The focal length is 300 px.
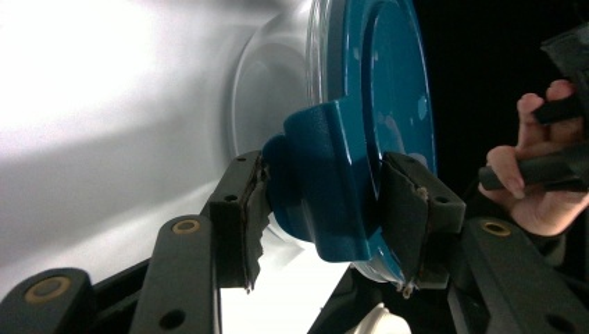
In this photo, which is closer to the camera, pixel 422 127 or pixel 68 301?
pixel 68 301

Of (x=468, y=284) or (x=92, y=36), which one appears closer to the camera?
(x=468, y=284)

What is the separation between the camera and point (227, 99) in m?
0.14

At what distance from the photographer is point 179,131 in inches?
4.64

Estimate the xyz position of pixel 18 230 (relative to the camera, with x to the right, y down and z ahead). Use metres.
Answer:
(-0.070, 0.016, 0.076)

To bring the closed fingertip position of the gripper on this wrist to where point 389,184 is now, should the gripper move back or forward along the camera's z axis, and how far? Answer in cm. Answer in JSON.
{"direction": "back", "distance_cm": 2.8}

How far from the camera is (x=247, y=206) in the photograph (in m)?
0.07

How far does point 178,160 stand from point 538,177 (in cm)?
27.9

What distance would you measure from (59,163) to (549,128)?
12.55 inches

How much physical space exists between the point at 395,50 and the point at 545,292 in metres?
0.11

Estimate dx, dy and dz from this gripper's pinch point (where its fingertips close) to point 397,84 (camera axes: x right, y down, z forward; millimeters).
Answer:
(36, -44, 19)

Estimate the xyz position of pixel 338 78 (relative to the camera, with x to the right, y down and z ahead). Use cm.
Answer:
(1.1, -2.3, 8.0)

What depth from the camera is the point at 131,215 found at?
0.10 meters

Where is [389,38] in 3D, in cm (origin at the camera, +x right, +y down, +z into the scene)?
(3.8, -5.1, 11.9)

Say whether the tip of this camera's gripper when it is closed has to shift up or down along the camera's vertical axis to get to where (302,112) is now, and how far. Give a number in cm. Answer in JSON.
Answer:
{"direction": "up", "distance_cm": 2.1}

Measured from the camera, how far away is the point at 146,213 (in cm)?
10.5

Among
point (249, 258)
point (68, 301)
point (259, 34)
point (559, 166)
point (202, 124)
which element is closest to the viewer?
point (68, 301)

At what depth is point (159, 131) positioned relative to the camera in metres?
0.11

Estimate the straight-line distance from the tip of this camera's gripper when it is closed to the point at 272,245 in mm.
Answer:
62

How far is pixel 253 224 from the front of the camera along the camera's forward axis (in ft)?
0.26

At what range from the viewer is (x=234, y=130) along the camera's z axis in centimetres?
14.1

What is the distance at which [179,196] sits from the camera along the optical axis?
116 millimetres

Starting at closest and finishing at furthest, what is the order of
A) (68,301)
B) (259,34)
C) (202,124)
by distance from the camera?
(68,301) → (202,124) → (259,34)

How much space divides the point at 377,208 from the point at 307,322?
4.98 inches

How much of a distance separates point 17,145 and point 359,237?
93mm

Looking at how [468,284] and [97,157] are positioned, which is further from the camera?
[97,157]
